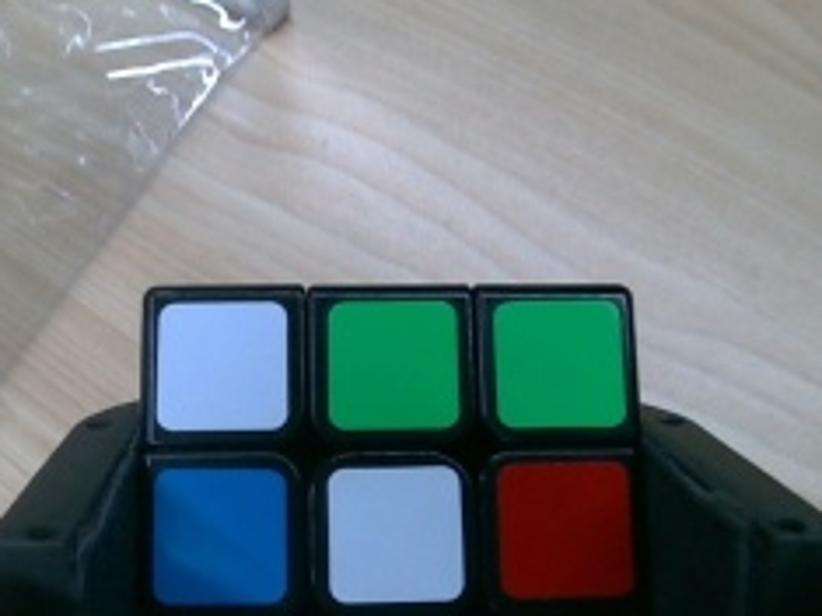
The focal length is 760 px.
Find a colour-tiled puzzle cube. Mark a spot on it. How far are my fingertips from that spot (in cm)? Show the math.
Where the fingertips would meet: pixel (370, 439), depth ≈ 11.2 cm
Colour-tiled puzzle cube: pixel (397, 603), depth ≈ 8.4 cm
Ahead = object depth − fingertip depth = 8.4 − 11.2 = -2.8 cm
Right of the fingertips ≈ 0.1 cm
Down from the fingertips ≈ 1.7 cm
Total distance = √(ahead² + right² + down²) = √((-2.8)² + 0.1² + 1.7²) = 3.3 cm
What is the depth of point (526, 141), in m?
0.227
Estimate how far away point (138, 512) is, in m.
0.086
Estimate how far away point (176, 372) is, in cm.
8.8
